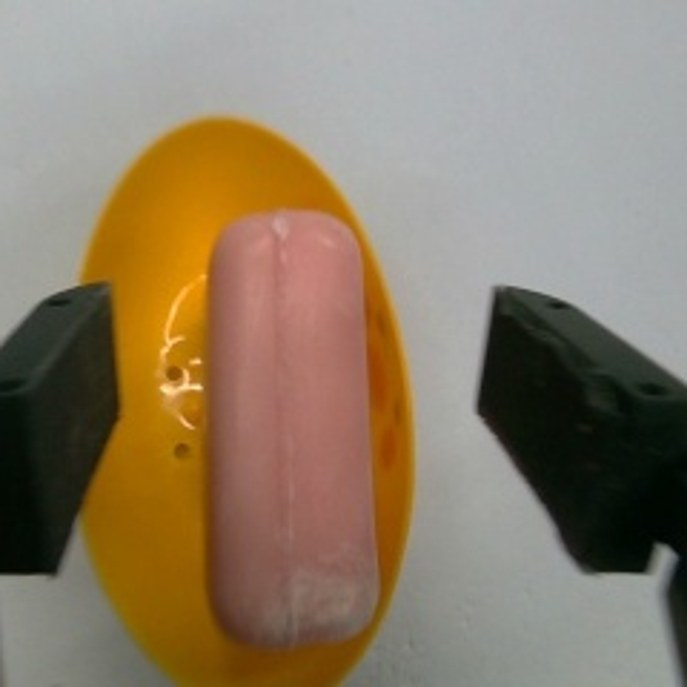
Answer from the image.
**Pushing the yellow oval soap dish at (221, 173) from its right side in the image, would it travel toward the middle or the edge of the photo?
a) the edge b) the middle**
a

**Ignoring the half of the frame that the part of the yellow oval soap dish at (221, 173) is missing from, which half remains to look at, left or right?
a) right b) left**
b

